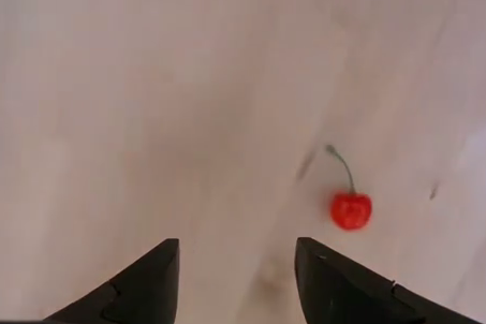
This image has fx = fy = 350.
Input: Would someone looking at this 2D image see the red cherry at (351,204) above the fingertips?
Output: Yes.
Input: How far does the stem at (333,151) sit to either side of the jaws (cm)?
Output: Roughly 7.9 cm to the right.
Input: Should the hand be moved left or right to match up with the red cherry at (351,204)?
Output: From what I can see, right.
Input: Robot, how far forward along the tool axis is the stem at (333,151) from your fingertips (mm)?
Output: 127 mm forward.
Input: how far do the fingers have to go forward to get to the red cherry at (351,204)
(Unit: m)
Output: Still 0.107 m.
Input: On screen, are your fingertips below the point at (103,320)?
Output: No.
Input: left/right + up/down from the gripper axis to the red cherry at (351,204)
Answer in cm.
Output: It's 8.7 cm to the right and 2.6 cm down in the gripper's frame.
